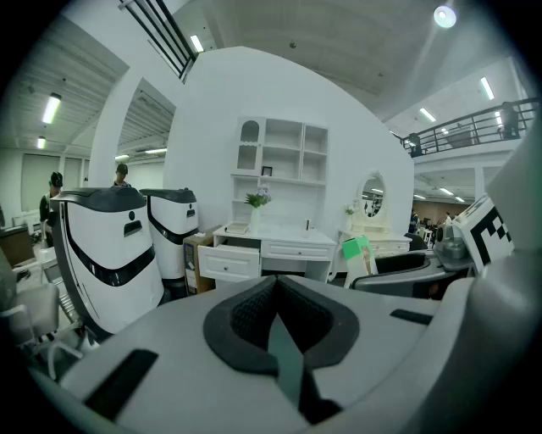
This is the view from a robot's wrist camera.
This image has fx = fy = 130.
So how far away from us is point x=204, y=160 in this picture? roughly 1.42 meters
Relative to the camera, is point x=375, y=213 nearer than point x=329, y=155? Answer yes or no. no
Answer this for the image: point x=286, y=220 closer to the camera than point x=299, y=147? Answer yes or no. no
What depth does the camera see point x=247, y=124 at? roughly 1.15 meters
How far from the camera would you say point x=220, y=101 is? roughly 1.29 meters
